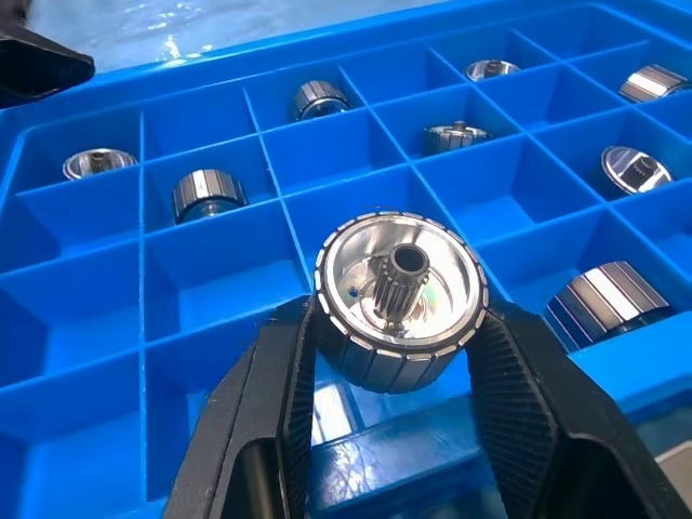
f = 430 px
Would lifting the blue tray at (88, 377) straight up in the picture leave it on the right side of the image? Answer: No
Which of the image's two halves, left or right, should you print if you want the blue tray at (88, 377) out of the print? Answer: Right
